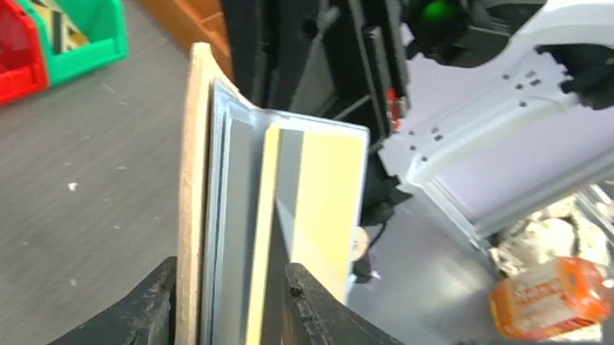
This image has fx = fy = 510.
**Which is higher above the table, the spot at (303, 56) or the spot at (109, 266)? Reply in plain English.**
The one that's higher is the spot at (303, 56).

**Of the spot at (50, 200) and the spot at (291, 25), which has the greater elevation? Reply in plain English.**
Of the spot at (50, 200) and the spot at (291, 25), the spot at (291, 25) is higher.

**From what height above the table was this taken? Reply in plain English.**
The lens's height over the table is 463 millimeters.

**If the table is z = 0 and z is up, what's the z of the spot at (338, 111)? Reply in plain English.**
Measured up from the table, the spot at (338, 111) is at 344 millimeters.

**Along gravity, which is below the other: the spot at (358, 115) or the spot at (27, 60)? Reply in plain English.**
Of the spot at (358, 115) and the spot at (27, 60), the spot at (27, 60) is lower.

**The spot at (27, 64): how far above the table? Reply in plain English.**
The spot at (27, 64) is 36 millimeters above the table.

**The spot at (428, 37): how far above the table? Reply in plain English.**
Measured up from the table, the spot at (428, 37) is at 348 millimeters.

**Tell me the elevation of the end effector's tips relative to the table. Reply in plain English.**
The fingertips are 346 millimeters off the table.

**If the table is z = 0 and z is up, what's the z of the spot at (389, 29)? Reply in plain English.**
The spot at (389, 29) is 374 millimeters above the table.

